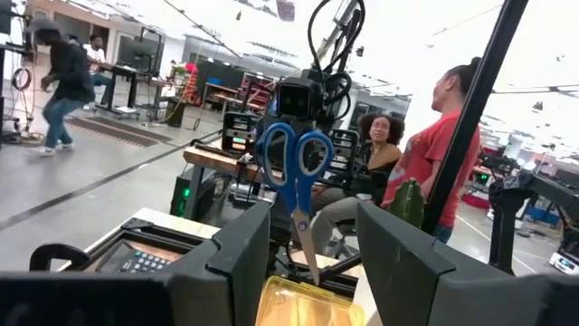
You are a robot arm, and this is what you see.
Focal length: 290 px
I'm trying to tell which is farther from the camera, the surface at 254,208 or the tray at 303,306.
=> tray at 303,306
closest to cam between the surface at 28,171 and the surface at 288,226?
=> surface at 288,226
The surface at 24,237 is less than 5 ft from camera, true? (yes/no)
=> no
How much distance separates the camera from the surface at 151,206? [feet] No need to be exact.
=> 9
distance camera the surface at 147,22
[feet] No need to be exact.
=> 17
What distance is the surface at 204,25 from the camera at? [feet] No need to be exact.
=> 17
